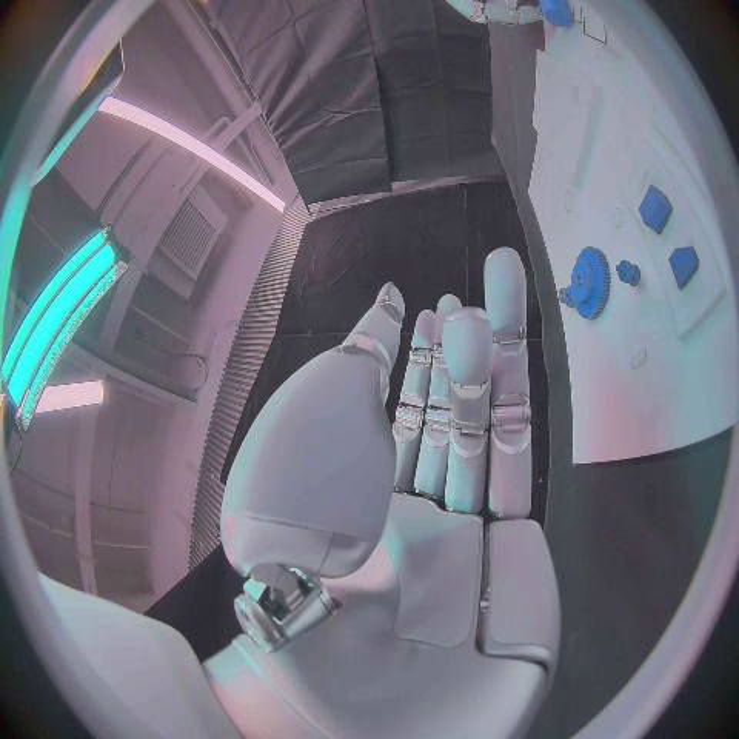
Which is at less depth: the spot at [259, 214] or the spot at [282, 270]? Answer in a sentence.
Between the spot at [282, 270] and the spot at [259, 214], the nearer to the camera turns out to be the spot at [282, 270].
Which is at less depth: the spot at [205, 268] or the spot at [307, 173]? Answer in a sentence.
Between the spot at [307, 173] and the spot at [205, 268], the nearer to the camera turns out to be the spot at [307, 173].
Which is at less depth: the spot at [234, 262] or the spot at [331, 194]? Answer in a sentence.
Between the spot at [331, 194] and the spot at [234, 262], the nearer to the camera turns out to be the spot at [331, 194].
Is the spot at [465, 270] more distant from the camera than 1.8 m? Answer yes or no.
No.
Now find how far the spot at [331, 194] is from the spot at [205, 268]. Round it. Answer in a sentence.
As the crow flies, the spot at [205, 268] to the spot at [331, 194] is 1.7 m.
